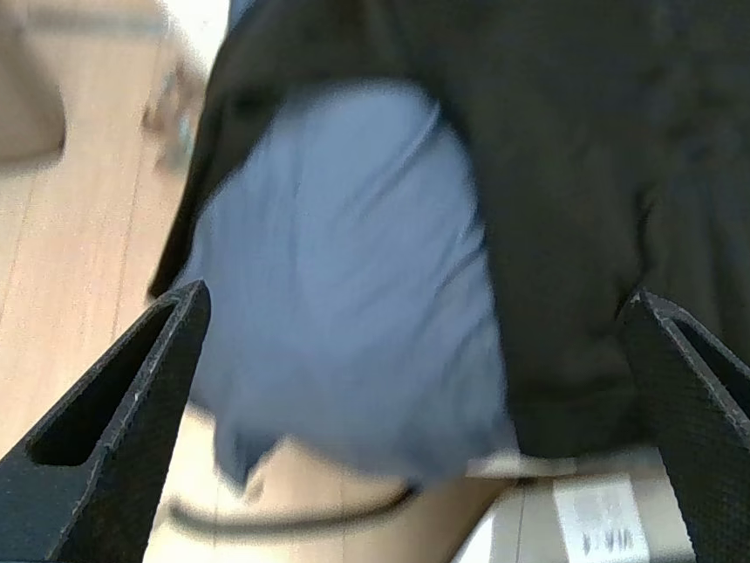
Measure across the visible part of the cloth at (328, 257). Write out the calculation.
Actual size ~ 30.1 cm
Opposite edges: (303, 90), (361, 471)
Size in pixels = sqrt((361 - 303)**2 + (471 - 90)**2) = 385 px
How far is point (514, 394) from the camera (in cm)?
39.4
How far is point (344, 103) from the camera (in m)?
0.406
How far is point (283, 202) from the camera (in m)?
0.390
